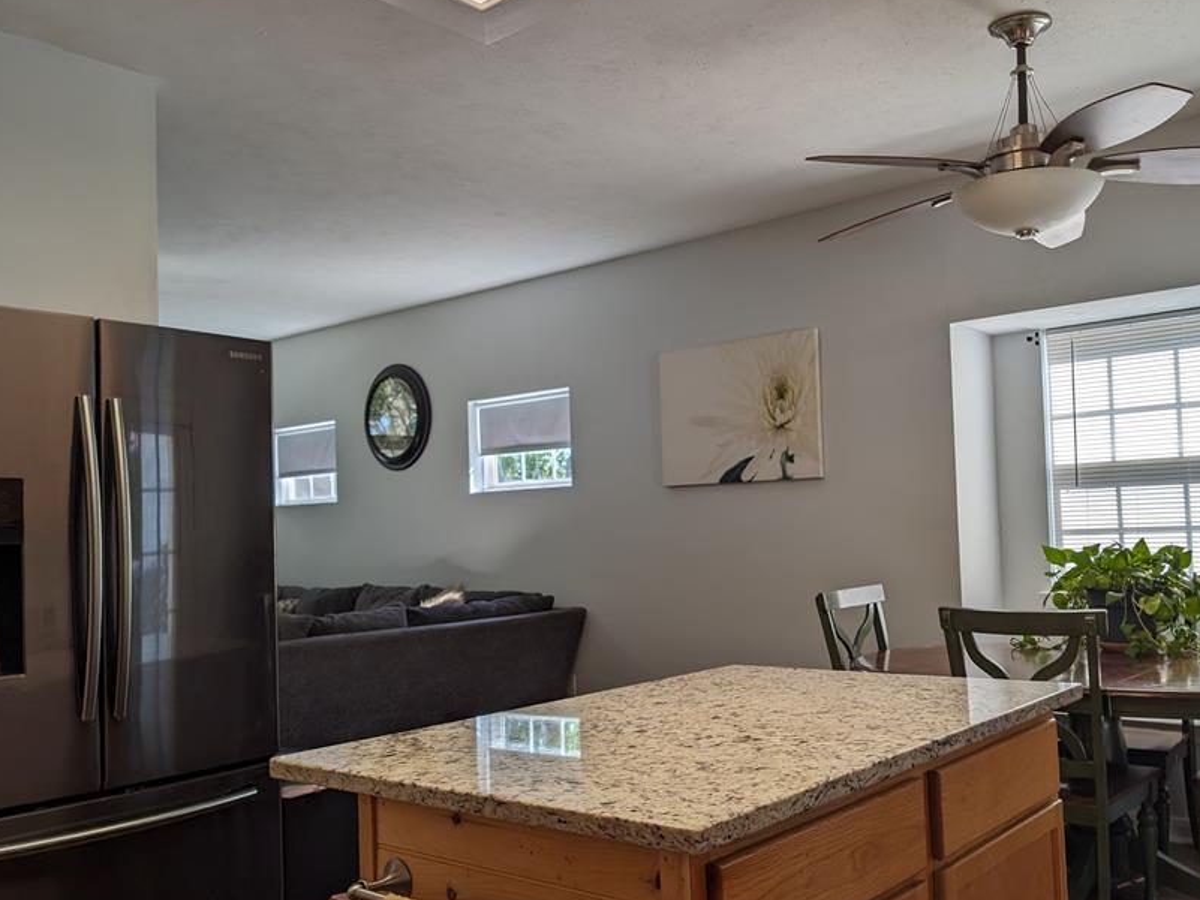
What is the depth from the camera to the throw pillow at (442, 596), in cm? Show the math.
Edge pixels: (418, 605), (465, 595)
Actual size across the view ≈ 25.9 cm
Size in pixels = sqrt((465 - 418)^2 + (605 - 595)^2) = 48 px
Focal length ≈ 1080 px
Depth = focal length * actual size / size in pixels = 1080 * 25.9 / 48 = 582.8 cm
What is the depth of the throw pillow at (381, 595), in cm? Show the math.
Edge pixels: (357, 597), (413, 597)
Actual size across the view ≈ 32.3 cm
Size in pixels = 413 - 357 = 56 px
Depth = focal length * actual size / size in pixels = 1080 * 32.3 / 56 = 622.9 cm
